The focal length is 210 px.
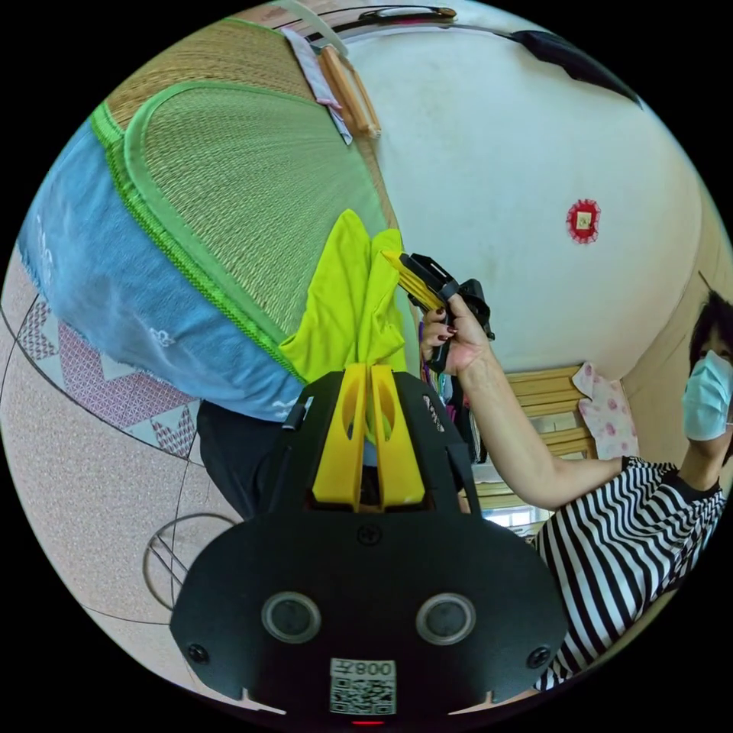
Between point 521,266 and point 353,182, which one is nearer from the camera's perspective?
point 353,182

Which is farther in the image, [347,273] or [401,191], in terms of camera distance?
[401,191]

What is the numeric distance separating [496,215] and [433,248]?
1.417 feet

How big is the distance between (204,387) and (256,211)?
19.6cm

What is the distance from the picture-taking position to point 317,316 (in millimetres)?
224

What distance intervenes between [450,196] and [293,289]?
3.821ft

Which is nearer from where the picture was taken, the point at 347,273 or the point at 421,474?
the point at 421,474

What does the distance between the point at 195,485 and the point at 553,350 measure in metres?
2.728

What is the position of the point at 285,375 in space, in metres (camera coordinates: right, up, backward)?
(-0.088, -0.002, -0.210)

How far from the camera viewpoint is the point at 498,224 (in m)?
0.911

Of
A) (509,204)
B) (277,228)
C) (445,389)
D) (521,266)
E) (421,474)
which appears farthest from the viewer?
(445,389)

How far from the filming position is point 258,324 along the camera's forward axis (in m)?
0.159

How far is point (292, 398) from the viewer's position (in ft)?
0.796

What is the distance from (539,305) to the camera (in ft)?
4.242

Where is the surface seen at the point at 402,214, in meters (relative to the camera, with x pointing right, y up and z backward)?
(0.175, 0.874, -0.990)

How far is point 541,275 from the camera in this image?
1.087m

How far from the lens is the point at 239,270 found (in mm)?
139

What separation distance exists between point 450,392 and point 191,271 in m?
1.687

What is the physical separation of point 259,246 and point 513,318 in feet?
5.956

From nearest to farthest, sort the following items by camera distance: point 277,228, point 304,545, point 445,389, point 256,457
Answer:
point 304,545 → point 277,228 → point 256,457 → point 445,389

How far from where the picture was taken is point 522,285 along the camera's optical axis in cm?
120.1

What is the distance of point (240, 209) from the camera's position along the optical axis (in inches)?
5.27

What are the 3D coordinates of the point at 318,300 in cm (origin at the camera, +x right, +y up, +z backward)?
(-6.1, 8.4, -23.5)
